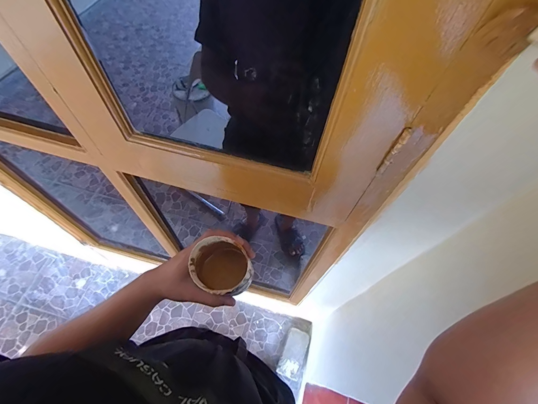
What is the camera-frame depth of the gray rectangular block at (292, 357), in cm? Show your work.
Opposite edges: (301, 330), (286, 377)
True size across the line of sight: about 23.1 cm
Size in the image = sqrt((301 - 286)^2 + (377 - 330)^2) = 49 px
Focal length: about 270 px
Depth = focal length * true size / size in the image = 270 * 23.1 / 49 = 127.3 cm
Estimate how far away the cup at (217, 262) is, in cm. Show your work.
Opposite edges: (187, 266), (253, 267)
True size across the line of sight: about 8.0 cm
Size in the image = sqrt((253 - 187)^2 + (267 - 266)^2) = 66 px
Depth = focal length * true size / size in the image = 270 * 8.0 / 66 = 32.7 cm
